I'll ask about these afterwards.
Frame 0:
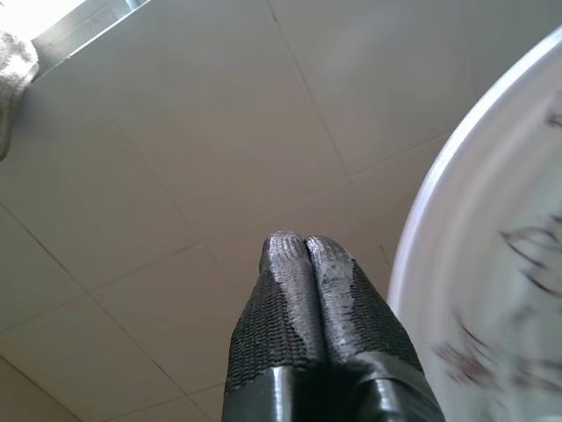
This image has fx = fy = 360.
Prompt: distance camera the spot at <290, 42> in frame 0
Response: 328 millimeters

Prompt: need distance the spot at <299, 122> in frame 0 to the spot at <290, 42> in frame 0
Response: 76 millimeters

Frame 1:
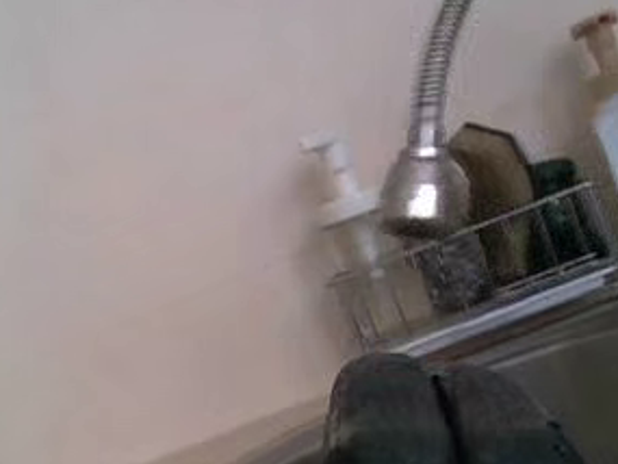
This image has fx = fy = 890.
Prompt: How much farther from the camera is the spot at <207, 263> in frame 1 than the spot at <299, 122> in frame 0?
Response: 317 millimeters

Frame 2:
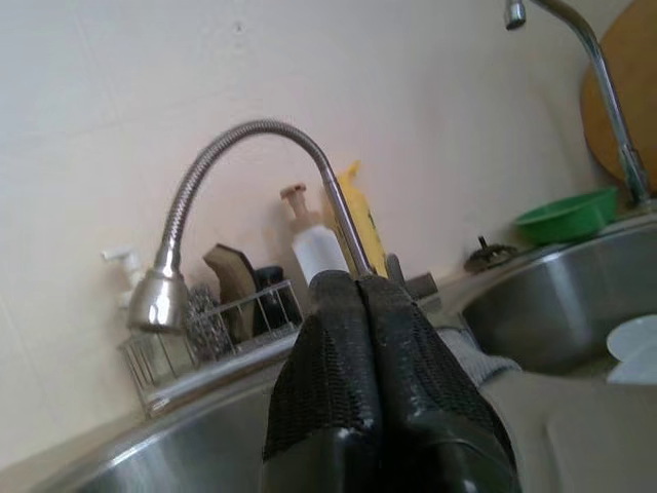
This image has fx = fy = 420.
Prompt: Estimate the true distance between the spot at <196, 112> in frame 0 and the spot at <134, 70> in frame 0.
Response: 70 millimeters

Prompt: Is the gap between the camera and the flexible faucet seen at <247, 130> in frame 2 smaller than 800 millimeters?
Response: Yes

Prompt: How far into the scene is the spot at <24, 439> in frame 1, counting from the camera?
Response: 712 millimeters

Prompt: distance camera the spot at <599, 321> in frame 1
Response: 559 millimeters

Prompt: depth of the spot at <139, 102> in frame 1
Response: 688 millimeters

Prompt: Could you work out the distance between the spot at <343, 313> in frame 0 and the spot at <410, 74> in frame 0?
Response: 327 millimeters

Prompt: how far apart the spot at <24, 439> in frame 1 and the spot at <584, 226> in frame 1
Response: 465 millimeters

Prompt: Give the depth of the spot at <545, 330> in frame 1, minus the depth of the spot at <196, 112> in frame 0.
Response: 209 millimeters

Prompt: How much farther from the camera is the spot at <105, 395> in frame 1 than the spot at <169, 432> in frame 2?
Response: 298 millimeters

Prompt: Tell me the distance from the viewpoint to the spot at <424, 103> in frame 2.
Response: 600 millimeters

